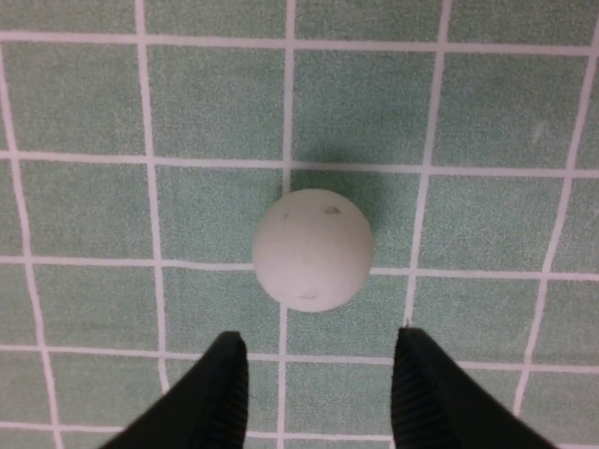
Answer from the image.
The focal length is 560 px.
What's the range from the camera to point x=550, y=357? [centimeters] 20.7 centimeters.
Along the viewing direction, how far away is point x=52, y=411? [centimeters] 22.8 centimeters.
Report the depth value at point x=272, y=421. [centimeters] 22.4 centimeters.
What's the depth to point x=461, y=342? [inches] 8.1 inches.
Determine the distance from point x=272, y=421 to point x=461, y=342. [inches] 3.2 inches.
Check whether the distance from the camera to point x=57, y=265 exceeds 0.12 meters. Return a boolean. True
